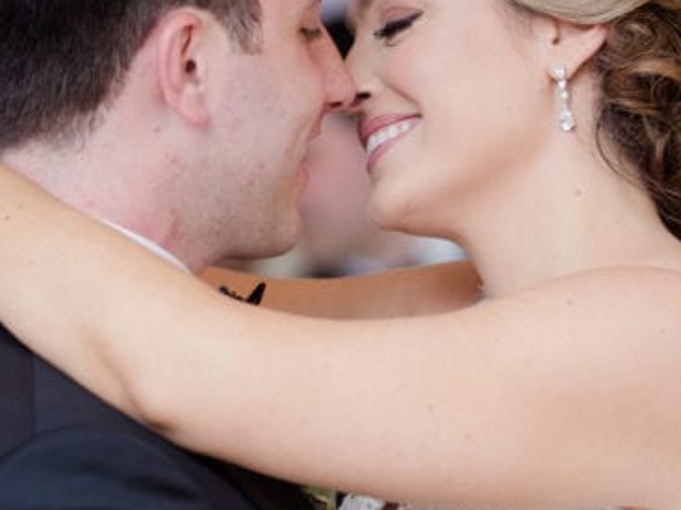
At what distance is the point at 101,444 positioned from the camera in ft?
5.88

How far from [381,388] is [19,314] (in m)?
0.31

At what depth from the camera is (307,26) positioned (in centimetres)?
208

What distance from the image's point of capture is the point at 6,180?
2.01 metres

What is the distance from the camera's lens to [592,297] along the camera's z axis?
1.99m

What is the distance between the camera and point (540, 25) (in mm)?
2186

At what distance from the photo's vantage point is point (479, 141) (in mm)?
2197

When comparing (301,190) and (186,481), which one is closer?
(186,481)

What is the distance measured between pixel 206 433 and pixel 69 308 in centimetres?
15

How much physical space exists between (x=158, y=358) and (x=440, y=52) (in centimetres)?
49

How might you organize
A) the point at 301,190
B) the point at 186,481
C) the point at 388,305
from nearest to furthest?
the point at 186,481, the point at 301,190, the point at 388,305

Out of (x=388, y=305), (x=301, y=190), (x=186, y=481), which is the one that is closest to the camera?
(x=186, y=481)

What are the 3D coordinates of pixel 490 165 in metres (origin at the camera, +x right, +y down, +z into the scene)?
(0.14, -0.08, 2.21)

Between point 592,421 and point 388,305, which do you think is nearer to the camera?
point 592,421

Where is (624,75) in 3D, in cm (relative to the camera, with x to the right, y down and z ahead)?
(26, -17, 219)

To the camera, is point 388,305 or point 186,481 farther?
point 388,305

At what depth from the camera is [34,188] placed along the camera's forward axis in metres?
2.01

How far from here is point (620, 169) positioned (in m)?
2.24

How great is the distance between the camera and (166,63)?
1988mm

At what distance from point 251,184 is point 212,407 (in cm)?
28

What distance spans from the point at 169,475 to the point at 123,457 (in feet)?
0.13

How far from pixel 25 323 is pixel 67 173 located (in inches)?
7.6

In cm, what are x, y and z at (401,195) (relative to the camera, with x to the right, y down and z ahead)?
(6, -6, 221)
